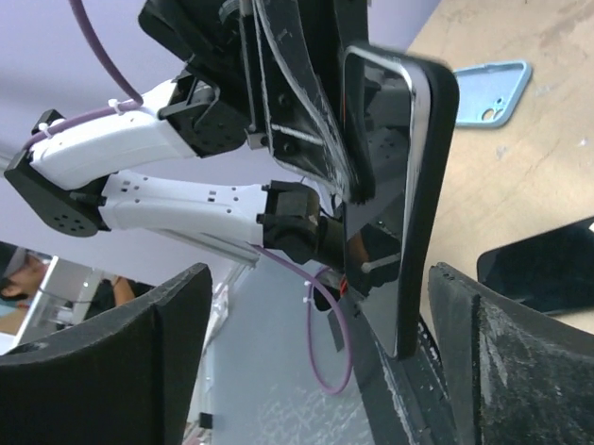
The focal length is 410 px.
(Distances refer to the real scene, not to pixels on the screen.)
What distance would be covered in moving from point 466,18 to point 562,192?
0.34 m

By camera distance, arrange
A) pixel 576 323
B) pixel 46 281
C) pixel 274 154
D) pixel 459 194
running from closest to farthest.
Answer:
pixel 274 154, pixel 576 323, pixel 459 194, pixel 46 281

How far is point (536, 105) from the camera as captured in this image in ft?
1.30

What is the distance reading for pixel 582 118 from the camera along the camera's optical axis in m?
0.35

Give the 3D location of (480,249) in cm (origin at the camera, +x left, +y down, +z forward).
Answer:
(-18.2, 2.7, 39.4)

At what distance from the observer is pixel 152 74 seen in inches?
26.82

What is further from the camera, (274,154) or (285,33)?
(274,154)

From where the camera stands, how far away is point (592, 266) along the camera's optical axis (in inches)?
11.28

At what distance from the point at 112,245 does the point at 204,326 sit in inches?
36.90

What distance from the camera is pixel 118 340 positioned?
83mm

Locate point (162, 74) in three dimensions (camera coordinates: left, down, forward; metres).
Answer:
(0.216, -0.240, 0.683)

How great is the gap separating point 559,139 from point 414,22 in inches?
16.15

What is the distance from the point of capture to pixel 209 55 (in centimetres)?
31.3

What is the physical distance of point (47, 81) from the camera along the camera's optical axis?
669 mm

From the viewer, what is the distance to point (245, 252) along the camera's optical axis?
2.937ft

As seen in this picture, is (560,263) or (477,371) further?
(560,263)

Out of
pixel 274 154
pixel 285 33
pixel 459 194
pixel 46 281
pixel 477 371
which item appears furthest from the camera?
pixel 46 281

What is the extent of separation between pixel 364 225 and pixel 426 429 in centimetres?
25.7

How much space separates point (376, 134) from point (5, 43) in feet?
2.24

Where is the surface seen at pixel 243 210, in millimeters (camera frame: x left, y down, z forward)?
(63, -14, 496)

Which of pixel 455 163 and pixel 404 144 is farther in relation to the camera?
pixel 455 163

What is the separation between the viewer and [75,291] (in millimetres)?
1214

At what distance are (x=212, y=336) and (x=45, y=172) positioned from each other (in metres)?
0.60
